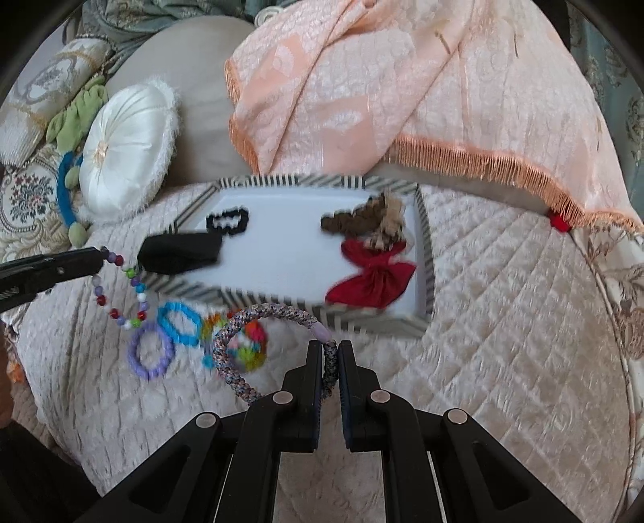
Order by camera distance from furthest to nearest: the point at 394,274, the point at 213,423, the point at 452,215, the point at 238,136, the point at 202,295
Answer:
the point at 238,136 → the point at 452,215 → the point at 202,295 → the point at 394,274 → the point at 213,423

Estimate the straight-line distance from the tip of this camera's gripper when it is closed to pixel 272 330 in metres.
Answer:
0.098

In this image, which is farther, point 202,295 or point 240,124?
point 240,124

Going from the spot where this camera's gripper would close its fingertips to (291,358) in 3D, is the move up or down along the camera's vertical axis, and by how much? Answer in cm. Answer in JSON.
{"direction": "down", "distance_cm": 2.4}

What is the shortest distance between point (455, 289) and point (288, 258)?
7.23 inches

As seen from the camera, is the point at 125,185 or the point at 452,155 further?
the point at 125,185

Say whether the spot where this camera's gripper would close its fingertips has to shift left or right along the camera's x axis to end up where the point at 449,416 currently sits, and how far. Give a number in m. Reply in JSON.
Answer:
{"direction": "right", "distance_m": 0.039}

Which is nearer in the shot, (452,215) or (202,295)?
(202,295)

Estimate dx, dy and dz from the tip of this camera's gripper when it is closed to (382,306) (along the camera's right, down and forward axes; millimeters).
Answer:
(47, -19, 72)

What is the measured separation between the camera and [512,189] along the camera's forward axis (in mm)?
343

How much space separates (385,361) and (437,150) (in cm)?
33.5

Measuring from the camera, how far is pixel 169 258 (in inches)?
9.75

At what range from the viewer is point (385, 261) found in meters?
0.235

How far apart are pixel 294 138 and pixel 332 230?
242 mm

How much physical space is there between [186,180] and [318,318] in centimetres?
58.5

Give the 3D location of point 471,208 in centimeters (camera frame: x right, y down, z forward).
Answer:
(23.5, -12.3, 33.3)

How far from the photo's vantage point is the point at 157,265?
0.801ft

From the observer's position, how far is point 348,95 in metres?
0.316

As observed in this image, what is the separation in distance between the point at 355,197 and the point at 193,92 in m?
0.461

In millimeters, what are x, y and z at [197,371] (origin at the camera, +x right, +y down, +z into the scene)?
(-111, 75, 188)

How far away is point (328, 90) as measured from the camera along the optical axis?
32.3 cm

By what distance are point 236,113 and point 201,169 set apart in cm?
22.1

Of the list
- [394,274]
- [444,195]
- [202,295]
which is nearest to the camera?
[394,274]

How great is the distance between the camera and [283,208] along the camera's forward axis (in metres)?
0.347

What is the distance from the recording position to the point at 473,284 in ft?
0.761

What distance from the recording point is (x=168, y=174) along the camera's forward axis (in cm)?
52.5

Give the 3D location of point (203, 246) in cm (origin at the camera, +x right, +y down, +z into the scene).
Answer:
(-14.0, -4.5, 26.3)
